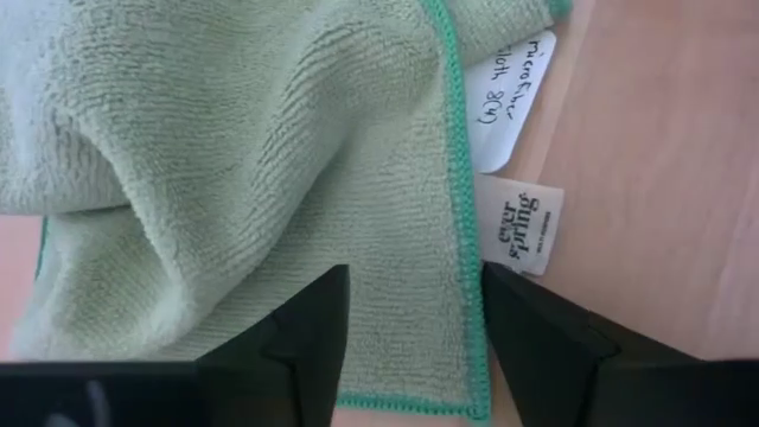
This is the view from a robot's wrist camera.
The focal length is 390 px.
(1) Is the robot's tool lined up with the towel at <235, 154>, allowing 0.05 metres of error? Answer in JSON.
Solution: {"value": false}
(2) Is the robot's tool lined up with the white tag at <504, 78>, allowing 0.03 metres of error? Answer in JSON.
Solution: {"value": false}
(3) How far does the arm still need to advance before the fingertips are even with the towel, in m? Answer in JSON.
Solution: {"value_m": 0.022}
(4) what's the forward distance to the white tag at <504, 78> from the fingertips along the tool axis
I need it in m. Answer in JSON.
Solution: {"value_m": 0.016}
